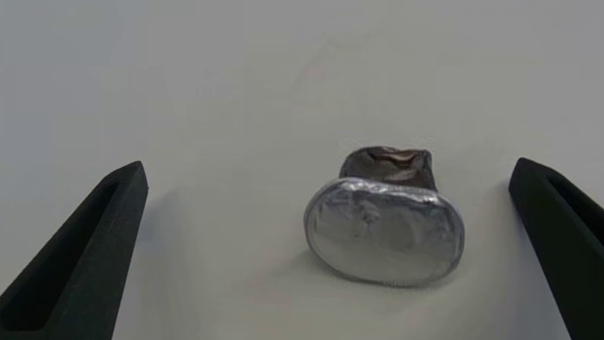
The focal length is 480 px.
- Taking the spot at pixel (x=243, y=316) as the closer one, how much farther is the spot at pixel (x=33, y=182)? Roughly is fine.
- 22 mm
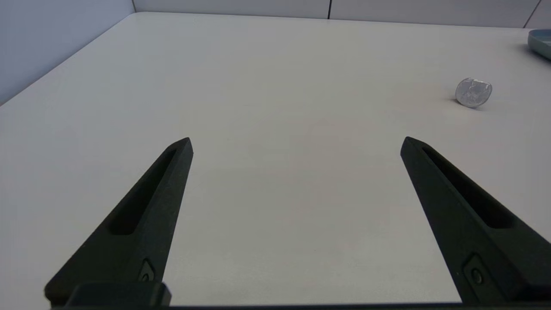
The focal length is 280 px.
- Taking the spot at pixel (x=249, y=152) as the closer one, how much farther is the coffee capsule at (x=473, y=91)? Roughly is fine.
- 62 mm
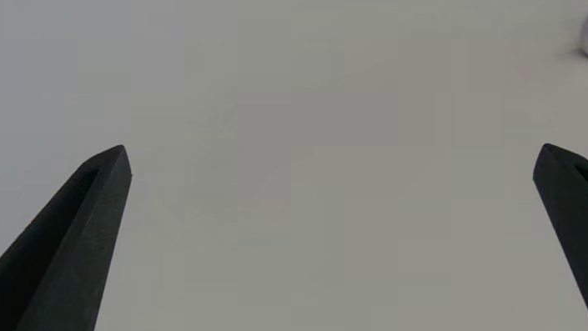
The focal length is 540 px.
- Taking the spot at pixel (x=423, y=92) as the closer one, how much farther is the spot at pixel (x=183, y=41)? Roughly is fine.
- 84 mm
